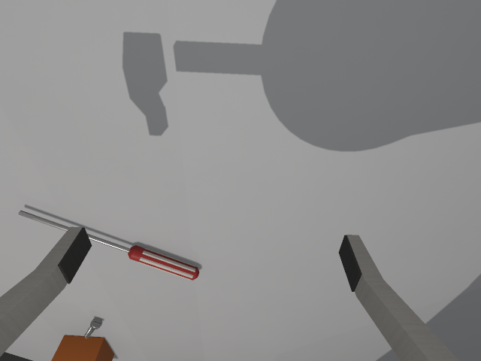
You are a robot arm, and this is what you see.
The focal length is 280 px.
Q: How far in front of the end effector tip, along its axis, is the screwdriver? In centimeters, please. Number only.
A: 6.5
Q: Along the approach direction, how far is the bolt past the fingertips? In centimeters, please. Number only.
A: 7.4
Q: how far is the bolt off the gripper centerline, left or right? In centimeters, please. Number only. Use signs: + is left.
A: 15.0
Q: With respect to the gripper, is the screwdriver located on the left or on the right?
A: left
